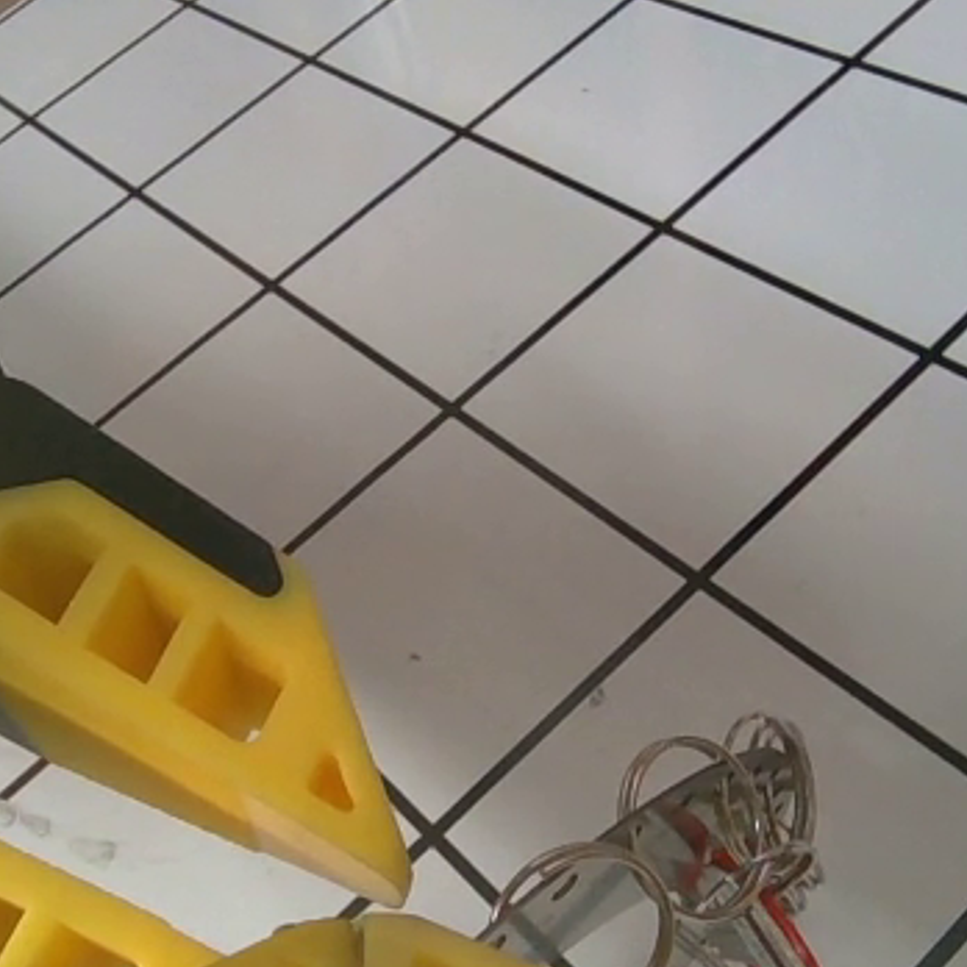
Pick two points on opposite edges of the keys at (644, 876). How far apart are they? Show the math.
Real size ≈ 7.1 cm
Edges: (510, 882), (821, 869)
Apparent size = sqrt((821 - 510)^2 + (882 - 869)^2) = 311 px
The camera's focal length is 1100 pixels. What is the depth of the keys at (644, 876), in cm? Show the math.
Depth = focal length * real size / apparent size = 1100 * 7.1 / 311 = 25.1 cm
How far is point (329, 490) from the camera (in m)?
0.35
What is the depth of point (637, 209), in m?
0.38
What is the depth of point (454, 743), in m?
0.29
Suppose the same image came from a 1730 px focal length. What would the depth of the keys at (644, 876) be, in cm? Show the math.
Depth = focal length * real size / apparent size = 1730 * 7.1 / 311 = 39.5 cm
